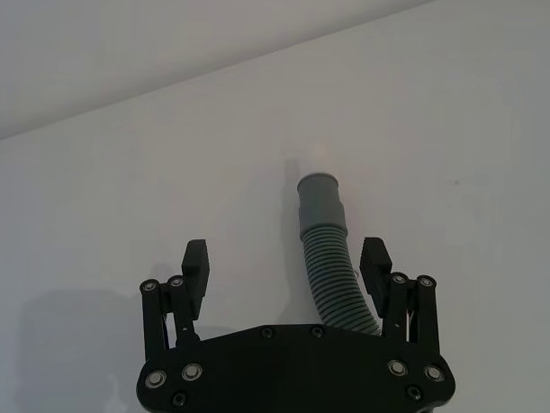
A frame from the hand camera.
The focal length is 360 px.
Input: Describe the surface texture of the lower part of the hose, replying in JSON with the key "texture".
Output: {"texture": "ribbed"}
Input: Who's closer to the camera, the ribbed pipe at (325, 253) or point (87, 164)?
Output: the ribbed pipe at (325, 253)
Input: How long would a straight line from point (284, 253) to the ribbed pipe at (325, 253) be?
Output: about 5.3 centimetres
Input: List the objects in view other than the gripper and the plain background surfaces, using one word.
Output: Hose
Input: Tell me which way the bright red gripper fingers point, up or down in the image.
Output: Up, but they're black, not red.
